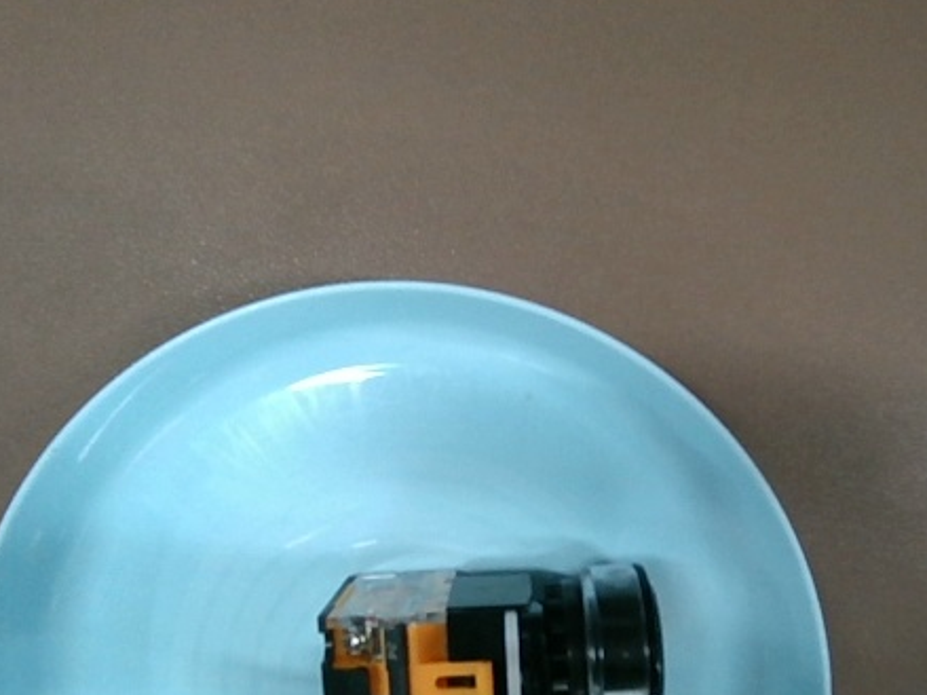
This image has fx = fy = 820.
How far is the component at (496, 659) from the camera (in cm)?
16.2
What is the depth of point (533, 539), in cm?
18.6
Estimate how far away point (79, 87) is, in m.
0.179
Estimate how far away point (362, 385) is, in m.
0.180
